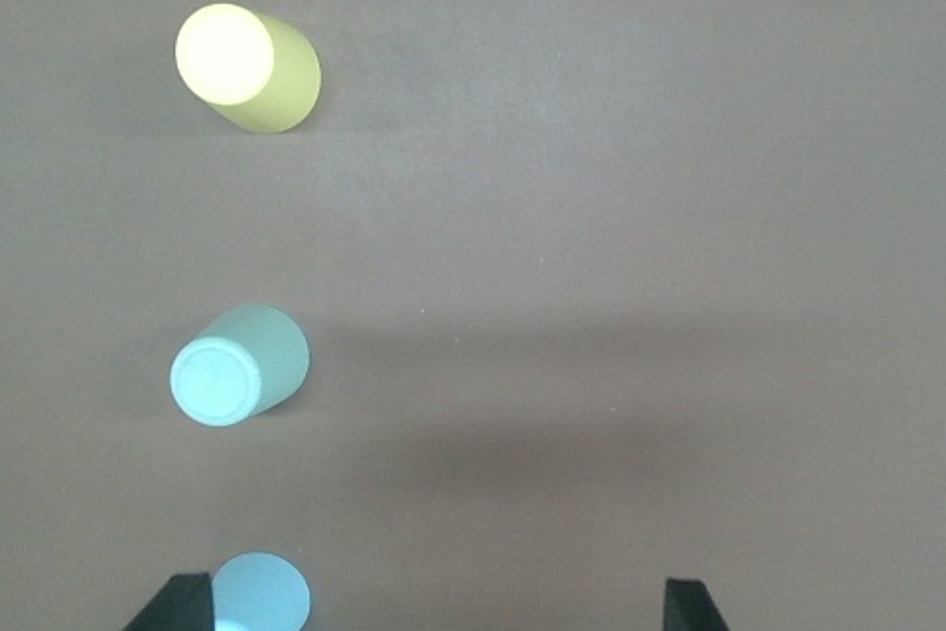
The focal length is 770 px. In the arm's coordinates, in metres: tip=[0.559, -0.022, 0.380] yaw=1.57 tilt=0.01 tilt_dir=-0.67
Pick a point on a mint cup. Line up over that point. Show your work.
Mint cup: pixel (245, 363)
Spot straight below the gripper: (480, 336)
Offset right in the picture ~ -0.140 m
Offset up in the picture ~ -0.002 m
Picture right, in the arm's axes = (cos(yaw), sin(yaw)) = (cos(1.57), sin(1.57)) = (0.001, 1.000)
Picture up, in the arm's axes = (-sin(yaw), cos(yaw)) = (-1.000, 0.001)
Move = offset right * picture right + offset up * picture up = -0.140 * (0.001, 1.000) + (-0.002) * (-1.000, 0.001) = (0.002, -0.140) m
Goal = tip + move = (0.559, -0.022) + (0.002, -0.140) = (0.561, -0.162) m
Length of the move = sqrt(0.002**2 + (-0.140)**2) = 0.140 m
Lined up to begin with (within 0.02 m)? 0.140 >= 0.02, so no
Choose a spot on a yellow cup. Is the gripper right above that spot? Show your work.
Yellow cup: pixel (245, 60)
Spot straight below the gripper: (480, 336)
Offset right in the picture ~ -0.128 m
Offset up in the picture ~ 0.175 m
Picture right, in the arm's axes = (cos(yaw), sin(yaw)) = (cos(1.57), sin(1.57)) = (0.001, 1.000)
Picture up, in the arm's axes = (-sin(yaw), cos(yaw)) = (-1.000, 0.001)
Move = offset right * picture right + offset up * picture up = -0.128 * (0.001, 1.000) + 0.175 * (-1.000, 0.001) = (-0.175, -0.128) m
Goal = tip + move = (0.559, -0.022) + (-0.175, -0.128) = (0.384, -0.150) m
Length of the move = sqrt((-0.175)**2 + (-0.128)**2) = 0.217 m
Lined up (within 0.02 m)? 0.217 >= 0.02, so no
